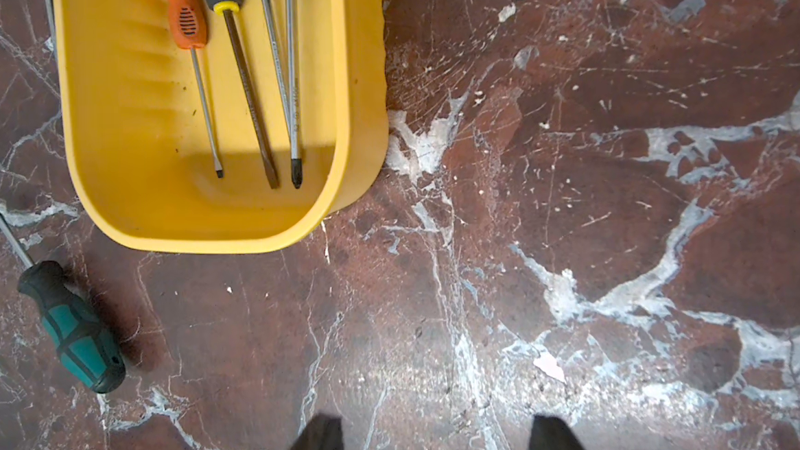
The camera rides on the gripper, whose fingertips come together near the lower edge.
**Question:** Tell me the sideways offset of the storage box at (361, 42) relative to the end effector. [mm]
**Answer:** 32 mm to the left, approximately.

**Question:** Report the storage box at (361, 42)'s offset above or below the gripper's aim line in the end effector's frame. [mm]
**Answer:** Go 45 mm up.

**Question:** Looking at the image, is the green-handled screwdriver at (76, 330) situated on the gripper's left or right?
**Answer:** Hmm, left.

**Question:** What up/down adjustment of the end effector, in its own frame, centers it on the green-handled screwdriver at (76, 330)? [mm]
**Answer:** You'd move 136 mm down.

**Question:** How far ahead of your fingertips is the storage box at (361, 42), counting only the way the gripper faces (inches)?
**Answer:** I'd say 5.4 in.

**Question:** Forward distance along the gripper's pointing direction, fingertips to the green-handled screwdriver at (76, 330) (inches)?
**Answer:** Approximately 6.4 in.

